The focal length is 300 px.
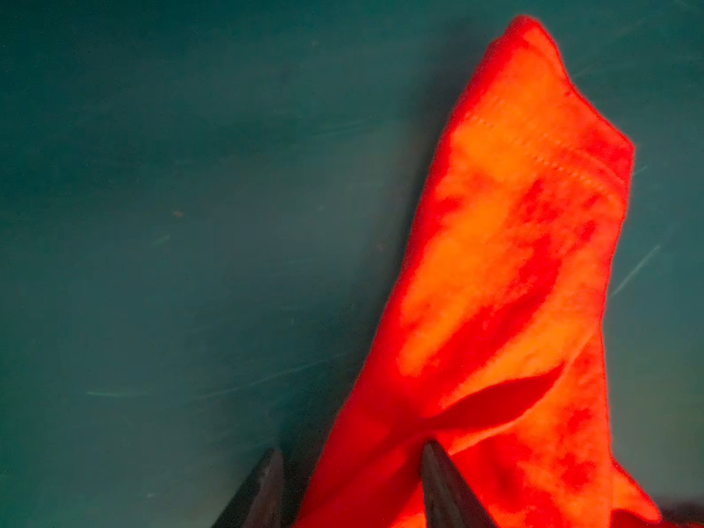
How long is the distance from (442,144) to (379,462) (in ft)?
0.311

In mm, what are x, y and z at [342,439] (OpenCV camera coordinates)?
(-3, 50, 89)

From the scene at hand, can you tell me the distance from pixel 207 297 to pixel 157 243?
2.4 centimetres

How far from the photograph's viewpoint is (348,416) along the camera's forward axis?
0.091 metres

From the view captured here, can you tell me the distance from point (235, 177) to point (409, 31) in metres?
0.077

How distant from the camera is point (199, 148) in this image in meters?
0.100

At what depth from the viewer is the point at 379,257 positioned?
0.101 m

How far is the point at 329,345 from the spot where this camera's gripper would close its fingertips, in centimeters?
2.9

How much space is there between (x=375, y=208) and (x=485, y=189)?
1.42 inches

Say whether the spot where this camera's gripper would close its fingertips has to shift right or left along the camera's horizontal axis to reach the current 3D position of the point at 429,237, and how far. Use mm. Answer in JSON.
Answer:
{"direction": "right", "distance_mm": 26}

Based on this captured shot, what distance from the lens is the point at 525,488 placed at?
0.293 feet

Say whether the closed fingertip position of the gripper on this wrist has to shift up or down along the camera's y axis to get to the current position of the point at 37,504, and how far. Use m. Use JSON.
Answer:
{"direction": "down", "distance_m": 0.020}

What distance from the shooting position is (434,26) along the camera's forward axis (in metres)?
0.105

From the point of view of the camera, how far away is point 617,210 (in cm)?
9.7

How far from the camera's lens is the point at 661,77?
4.23 inches

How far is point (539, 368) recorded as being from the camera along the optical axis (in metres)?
0.093

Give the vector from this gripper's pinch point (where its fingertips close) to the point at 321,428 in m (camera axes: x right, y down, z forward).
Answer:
(-0.009, -0.002, 0.004)

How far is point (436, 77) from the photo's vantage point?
0.104 metres

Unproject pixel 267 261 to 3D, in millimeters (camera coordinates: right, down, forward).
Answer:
(-29, -1, 99)

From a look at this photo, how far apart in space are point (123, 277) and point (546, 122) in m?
0.147

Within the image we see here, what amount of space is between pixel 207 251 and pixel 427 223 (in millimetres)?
73

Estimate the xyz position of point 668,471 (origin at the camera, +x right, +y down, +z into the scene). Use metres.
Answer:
(0.109, 0.067, 0.100)
